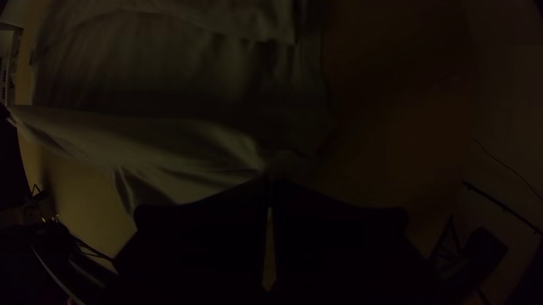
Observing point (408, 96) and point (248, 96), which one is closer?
point (248, 96)

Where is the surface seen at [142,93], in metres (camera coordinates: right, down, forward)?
(-0.121, -0.033, 0.152)

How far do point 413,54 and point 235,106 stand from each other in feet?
0.695

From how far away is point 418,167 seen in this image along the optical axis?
200 mm

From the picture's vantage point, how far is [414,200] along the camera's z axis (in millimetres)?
210

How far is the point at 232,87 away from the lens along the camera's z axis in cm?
15.1

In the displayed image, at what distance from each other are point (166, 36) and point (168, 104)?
7.9 cm

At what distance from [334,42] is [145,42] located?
0.200m

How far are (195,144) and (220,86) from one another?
0.052 metres

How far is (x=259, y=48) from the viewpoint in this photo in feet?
0.492

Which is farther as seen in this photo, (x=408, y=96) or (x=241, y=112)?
(x=408, y=96)

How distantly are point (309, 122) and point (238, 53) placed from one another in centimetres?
8.0

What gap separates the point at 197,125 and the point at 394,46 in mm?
219

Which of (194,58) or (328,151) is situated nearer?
(194,58)

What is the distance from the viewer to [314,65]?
0.579 feet

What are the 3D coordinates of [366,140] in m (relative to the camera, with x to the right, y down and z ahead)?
(0.103, 0.012, 0.191)

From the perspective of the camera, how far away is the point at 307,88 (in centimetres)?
15.7

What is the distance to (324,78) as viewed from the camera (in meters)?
0.179

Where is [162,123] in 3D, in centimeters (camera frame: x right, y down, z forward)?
(-9.6, -0.5, 15.4)

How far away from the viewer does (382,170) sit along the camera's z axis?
0.198 m

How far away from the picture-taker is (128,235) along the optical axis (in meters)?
0.214
